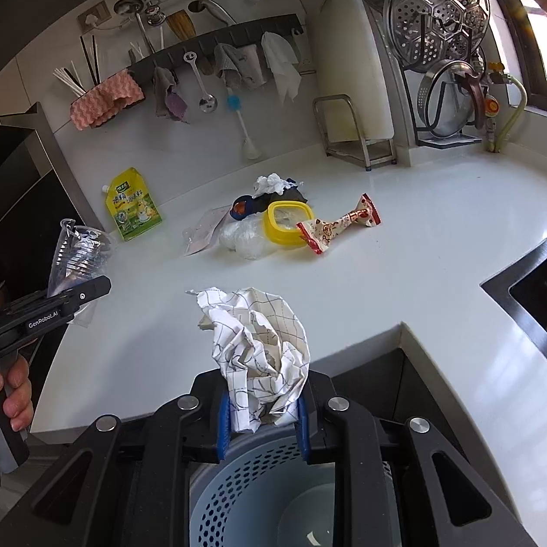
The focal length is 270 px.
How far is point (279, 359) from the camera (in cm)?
9.2
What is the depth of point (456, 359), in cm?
15.8
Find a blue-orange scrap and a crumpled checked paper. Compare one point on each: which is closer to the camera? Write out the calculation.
Blue-orange scrap: at (245, 206), depth ~ 44.9 cm
Crumpled checked paper: at (261, 338), depth ~ 9.8 cm
Comparison: 9.8 < 44.9
Closer to the camera: crumpled checked paper
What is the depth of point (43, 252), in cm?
58.3
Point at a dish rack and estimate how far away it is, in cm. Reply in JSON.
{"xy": [427, 130], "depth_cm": 37.4}
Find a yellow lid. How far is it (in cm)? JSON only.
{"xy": [288, 223], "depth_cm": 33.8}
